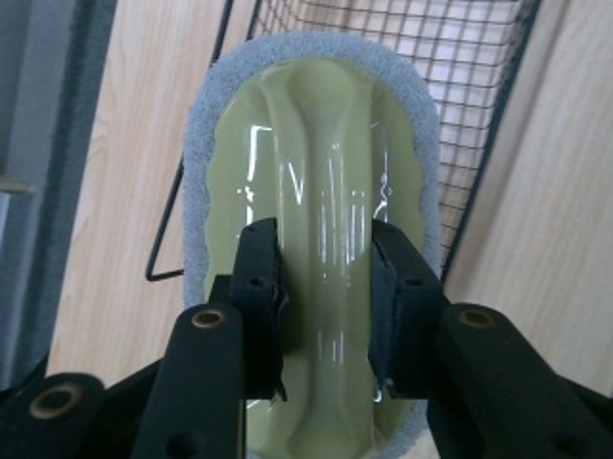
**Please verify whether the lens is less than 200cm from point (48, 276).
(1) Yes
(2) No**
(1)

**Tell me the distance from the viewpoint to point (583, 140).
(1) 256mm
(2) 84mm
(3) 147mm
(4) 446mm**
(1)

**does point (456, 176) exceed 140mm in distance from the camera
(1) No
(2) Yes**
(2)

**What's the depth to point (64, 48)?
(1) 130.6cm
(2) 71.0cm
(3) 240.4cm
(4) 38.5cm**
(1)

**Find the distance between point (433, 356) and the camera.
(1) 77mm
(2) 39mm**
(1)

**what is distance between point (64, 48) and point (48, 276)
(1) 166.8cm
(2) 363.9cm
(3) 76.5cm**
(3)

